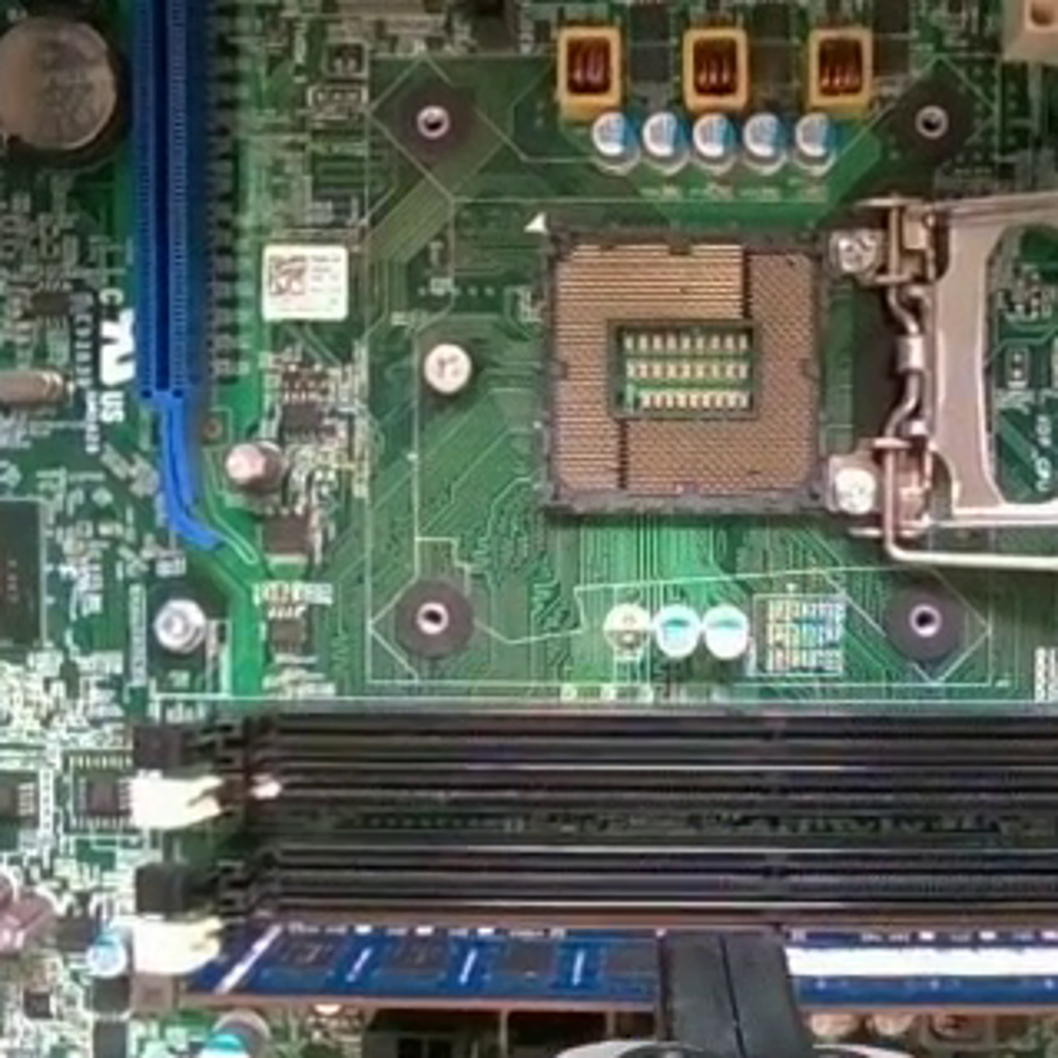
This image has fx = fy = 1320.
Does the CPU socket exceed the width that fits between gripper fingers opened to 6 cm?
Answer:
No
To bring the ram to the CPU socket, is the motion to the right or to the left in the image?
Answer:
right
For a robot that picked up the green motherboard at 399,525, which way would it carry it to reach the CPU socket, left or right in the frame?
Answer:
right
